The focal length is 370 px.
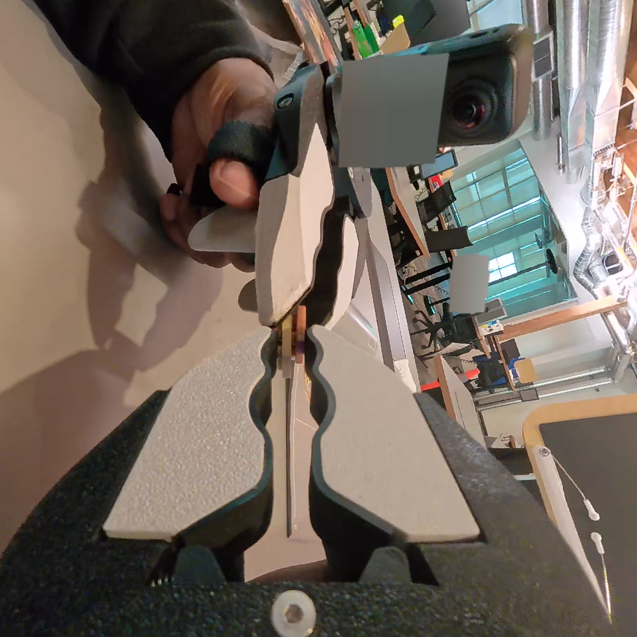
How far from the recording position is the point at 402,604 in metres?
0.048

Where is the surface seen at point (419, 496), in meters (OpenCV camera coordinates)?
(0.019, 0.034, 0.068)

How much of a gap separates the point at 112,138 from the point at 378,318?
1.507 feet

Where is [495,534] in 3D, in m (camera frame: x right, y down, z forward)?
(0.030, 0.038, 0.063)

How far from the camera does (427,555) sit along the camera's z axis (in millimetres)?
58

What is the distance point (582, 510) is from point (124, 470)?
1.969ft

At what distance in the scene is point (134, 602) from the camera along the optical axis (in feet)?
0.147

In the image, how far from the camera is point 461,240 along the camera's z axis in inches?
128.26

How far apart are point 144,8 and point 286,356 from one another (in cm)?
20.2

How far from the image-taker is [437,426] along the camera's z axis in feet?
0.280

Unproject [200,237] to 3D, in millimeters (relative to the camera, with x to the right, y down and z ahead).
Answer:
(-52, -34, 165)

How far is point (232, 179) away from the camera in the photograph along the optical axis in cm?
15.2

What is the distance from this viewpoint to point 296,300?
137 mm

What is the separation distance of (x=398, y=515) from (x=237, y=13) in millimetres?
266

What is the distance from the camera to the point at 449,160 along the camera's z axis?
137.33 inches

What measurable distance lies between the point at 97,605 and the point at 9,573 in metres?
0.016

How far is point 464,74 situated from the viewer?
0.187 m
